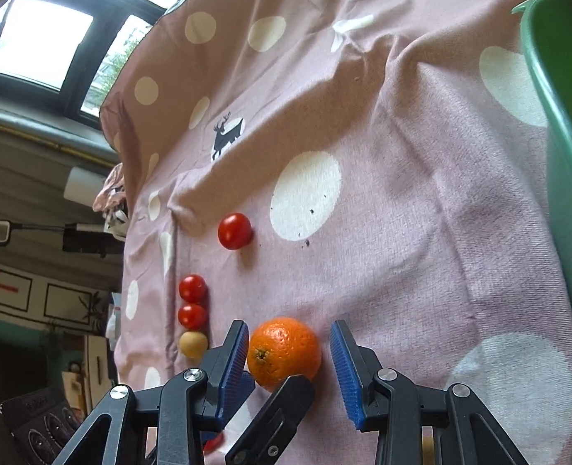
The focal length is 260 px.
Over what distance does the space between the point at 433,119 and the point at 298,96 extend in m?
0.104

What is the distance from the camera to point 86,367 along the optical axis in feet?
4.198

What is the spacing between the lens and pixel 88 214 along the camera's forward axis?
1.065 metres

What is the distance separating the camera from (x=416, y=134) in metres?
0.116

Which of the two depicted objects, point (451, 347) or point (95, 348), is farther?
point (95, 348)

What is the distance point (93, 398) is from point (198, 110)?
2.027 m

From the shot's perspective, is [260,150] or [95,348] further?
[95,348]

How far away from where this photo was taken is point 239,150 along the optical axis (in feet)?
0.698

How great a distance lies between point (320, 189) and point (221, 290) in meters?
0.122

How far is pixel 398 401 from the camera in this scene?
0.057 meters

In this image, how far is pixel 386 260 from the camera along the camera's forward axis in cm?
12.2

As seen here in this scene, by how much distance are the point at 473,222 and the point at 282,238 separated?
5.08 inches

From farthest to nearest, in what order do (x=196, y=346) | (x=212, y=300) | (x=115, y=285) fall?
(x=115, y=285)
(x=212, y=300)
(x=196, y=346)

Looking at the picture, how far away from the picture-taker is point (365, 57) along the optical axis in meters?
0.140

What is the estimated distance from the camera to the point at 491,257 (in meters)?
0.072

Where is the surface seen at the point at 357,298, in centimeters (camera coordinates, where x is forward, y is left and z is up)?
(12.7, -3.8, -3.4)

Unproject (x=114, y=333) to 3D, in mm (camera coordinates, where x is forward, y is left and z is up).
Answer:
(785, 681, -376)

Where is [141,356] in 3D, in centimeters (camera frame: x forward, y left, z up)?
(30.1, 21.5, -17.6)

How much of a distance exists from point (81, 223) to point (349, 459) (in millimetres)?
1460

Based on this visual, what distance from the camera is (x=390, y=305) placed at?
114 millimetres

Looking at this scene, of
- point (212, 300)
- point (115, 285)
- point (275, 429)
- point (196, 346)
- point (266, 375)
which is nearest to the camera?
point (275, 429)

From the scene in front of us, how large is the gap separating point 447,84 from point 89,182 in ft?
4.034

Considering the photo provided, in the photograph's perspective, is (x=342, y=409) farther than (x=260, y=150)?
No
